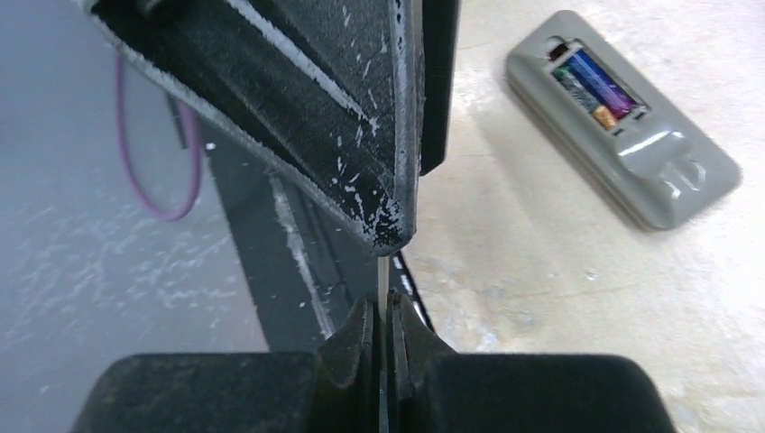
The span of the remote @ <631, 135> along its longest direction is 129mm.
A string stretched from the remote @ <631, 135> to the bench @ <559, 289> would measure 91mm.
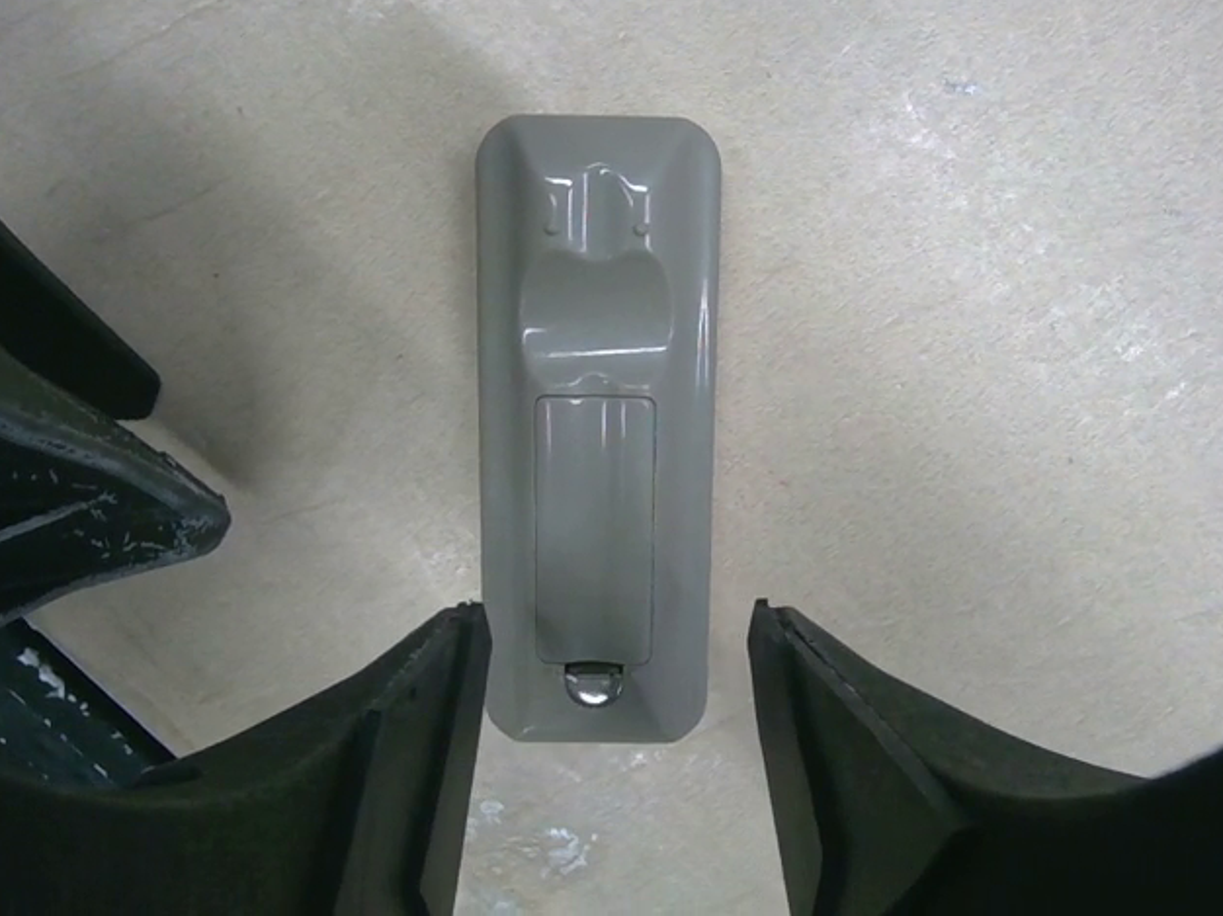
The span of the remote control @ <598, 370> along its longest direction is 129mm.
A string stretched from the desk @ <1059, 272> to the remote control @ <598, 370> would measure 106mm.
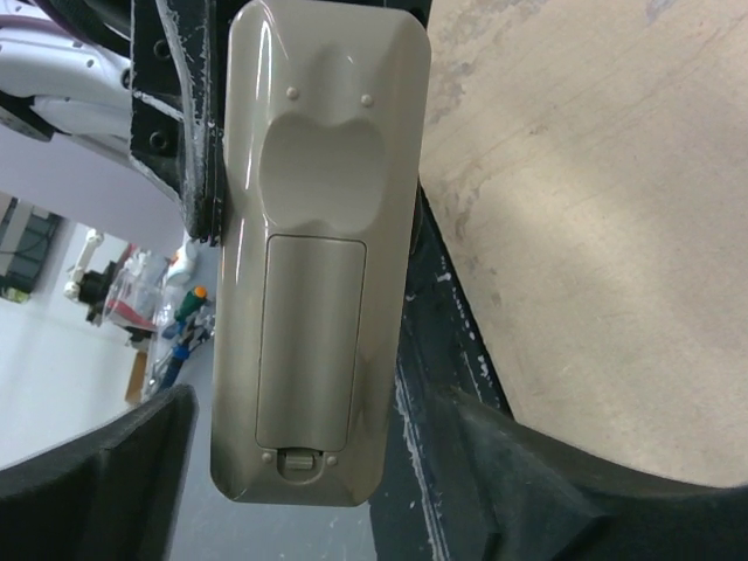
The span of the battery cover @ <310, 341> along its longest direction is 54mm.
